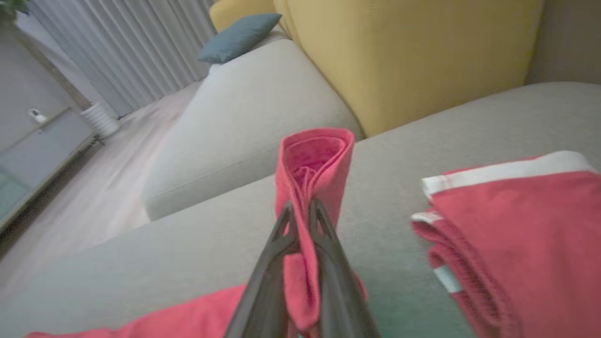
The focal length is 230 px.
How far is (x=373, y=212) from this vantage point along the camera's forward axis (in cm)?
23.2

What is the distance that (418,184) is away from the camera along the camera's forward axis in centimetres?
24.1

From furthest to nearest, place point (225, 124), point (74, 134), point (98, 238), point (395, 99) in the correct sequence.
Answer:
point (74, 134) → point (98, 238) → point (225, 124) → point (395, 99)

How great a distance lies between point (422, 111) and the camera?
420mm

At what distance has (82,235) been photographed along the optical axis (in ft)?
4.130

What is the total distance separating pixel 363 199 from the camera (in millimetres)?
250

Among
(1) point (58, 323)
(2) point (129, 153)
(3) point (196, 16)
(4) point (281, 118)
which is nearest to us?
(1) point (58, 323)

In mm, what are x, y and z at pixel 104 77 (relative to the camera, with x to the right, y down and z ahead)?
(-2720, -1529, 3105)

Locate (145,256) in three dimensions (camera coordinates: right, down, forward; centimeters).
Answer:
(-22.0, 9.8, 32.2)

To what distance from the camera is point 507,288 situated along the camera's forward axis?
0.354ft

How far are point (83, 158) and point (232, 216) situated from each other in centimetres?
324.2

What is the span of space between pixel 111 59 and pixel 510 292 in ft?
14.023

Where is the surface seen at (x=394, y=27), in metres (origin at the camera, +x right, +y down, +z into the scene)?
(0.138, -0.237, 0.335)

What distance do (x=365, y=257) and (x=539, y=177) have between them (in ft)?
0.455

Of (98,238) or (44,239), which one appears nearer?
(98,238)

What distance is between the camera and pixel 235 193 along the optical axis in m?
0.379

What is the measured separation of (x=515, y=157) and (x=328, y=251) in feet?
0.866

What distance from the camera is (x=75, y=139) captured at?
225.7 centimetres

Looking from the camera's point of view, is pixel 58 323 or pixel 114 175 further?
pixel 114 175

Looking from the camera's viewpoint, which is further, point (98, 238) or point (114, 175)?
point (114, 175)

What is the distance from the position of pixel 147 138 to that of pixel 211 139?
6.522 ft

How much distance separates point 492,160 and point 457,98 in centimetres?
23.8

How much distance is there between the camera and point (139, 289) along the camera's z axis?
0.275 m
